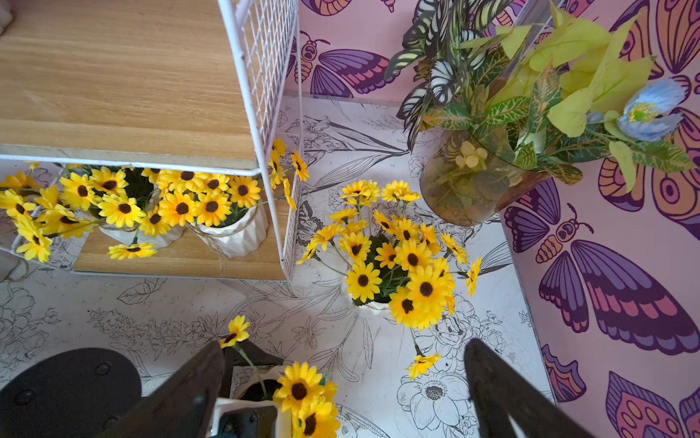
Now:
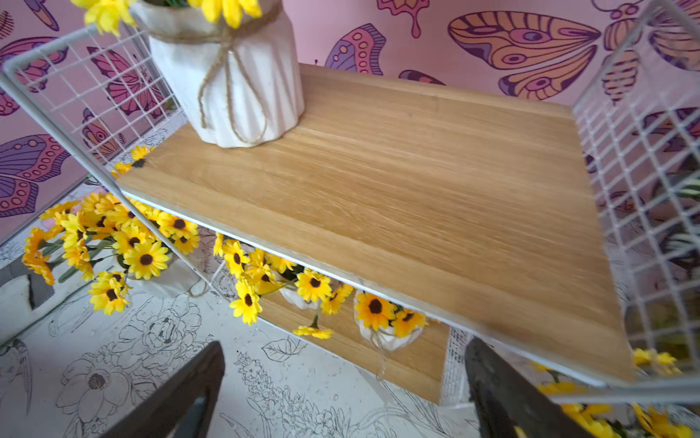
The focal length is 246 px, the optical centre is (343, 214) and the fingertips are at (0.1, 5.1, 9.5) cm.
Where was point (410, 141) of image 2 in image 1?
[135, 37]
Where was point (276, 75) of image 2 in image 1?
out of view
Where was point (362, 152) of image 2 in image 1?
[80, 51]
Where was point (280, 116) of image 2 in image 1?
out of view
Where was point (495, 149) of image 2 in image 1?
[213, 35]
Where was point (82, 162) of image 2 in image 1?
out of view
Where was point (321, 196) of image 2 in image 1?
[25, 95]
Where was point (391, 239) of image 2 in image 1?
[95, 115]
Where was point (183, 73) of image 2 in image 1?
out of view
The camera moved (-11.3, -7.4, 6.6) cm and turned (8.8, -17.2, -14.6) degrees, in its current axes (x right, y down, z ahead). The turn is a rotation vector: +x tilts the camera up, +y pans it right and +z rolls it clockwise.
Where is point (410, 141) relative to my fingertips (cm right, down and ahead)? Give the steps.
Match in image 1: (135, 37)
Lens distortion: small
With the camera's turn undone = (135, 37) rotated by (-8.8, 17.2, 14.6) degrees = (283, 82)
Parallax in x = 283 - 410 = -127 px
Pixels from centre = 283 - 343 = -60 px
Depth = (focal length × move right - pixels from centre × move ahead) / parallax = (246 × (-11.3) - (-60) × 6.6) / (-127) = (-2779.8 - (-396)) / (-127) = -2383.8 / (-127) = 18.8 cm
Right of the camera ≈ 5.1 cm
Down from the camera ≈ -5.2 cm
From the fingertips = (right, down, depth) - fingertips = (5.1, -5.2, 18.8) - (0.1, 5.1, 9.5) = (5.0, -10.3, 9.3) cm
Between the fingers? no
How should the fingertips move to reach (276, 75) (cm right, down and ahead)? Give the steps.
Match in image 1: out of view, so can't triangulate
Estimated depth ≈ 16.0 cm
Right of the camera ≈ -4.4 cm
Down from the camera ≈ -8.5 cm
From the fingertips = (right, down, depth) - fingertips = (-4.4, -8.5, 16.0) - (0.1, 5.1, 9.5) = (-4.5, -13.6, 6.5) cm
Between the fingers? no
